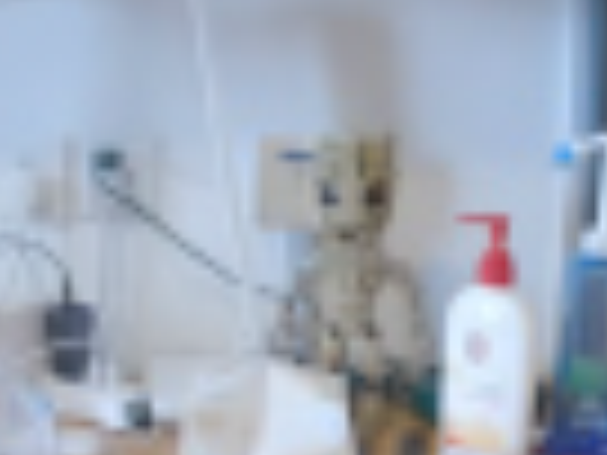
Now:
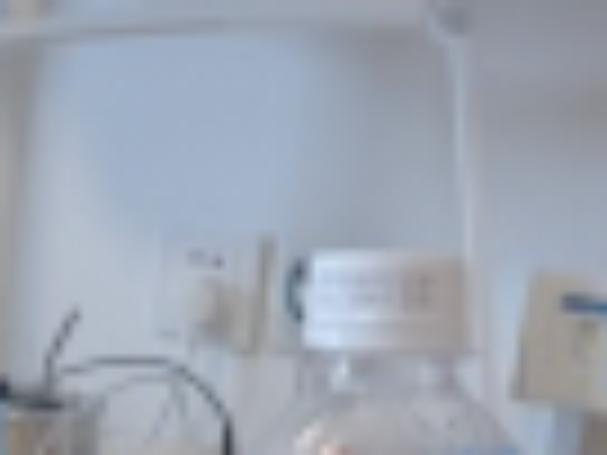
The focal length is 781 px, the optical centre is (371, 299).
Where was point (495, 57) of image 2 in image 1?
out of view
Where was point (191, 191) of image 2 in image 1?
[11, 113]
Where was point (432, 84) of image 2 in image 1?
[179, 15]
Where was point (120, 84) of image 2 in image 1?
out of view
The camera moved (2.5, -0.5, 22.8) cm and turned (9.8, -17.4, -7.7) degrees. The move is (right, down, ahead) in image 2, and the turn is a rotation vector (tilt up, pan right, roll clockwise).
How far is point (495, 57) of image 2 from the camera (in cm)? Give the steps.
In image 1: out of view, so can't triangulate
Depth by eye ≈ 51.8 cm
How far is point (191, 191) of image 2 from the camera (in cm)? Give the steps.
In image 1: (11, 113)
Lens distortion: too large to triangulate
Depth by eye ≈ 57.2 cm
